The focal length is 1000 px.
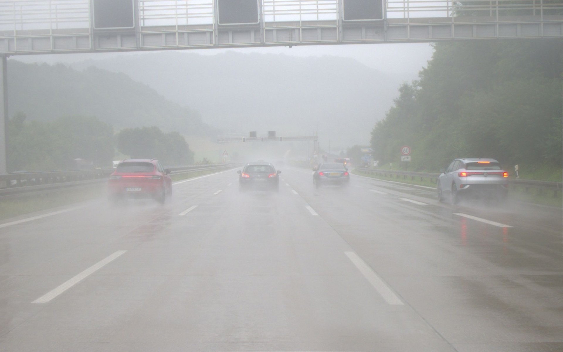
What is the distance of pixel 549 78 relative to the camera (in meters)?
52.7

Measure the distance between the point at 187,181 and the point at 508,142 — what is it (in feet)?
104

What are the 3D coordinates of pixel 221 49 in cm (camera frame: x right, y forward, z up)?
(-195, 3347, 407)

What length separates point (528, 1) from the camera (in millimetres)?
34626

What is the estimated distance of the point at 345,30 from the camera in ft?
110

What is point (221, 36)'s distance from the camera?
33569 millimetres

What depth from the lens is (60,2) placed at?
1316 inches

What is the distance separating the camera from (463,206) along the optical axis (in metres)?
32.7

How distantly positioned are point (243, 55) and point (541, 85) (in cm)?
2465

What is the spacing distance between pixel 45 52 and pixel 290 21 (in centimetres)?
827

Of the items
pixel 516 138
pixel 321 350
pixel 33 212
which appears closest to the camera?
pixel 321 350

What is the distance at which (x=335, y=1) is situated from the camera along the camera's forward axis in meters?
33.6

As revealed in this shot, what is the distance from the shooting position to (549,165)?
53715 millimetres

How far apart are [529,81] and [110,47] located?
27.2 metres

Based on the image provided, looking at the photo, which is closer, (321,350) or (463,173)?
(321,350)

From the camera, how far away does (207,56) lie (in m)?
33.7

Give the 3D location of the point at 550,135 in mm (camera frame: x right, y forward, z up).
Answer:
(14160, 52598, 1931)

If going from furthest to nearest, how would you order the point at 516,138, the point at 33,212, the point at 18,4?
the point at 516,138
the point at 18,4
the point at 33,212

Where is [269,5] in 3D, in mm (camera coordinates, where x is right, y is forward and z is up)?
(-322, 33295, 5507)

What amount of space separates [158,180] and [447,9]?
1110 centimetres

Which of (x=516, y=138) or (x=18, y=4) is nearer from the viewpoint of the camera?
(x=18, y=4)

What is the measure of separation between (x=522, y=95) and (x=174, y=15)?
86.3ft

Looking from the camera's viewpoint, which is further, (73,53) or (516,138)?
(516,138)
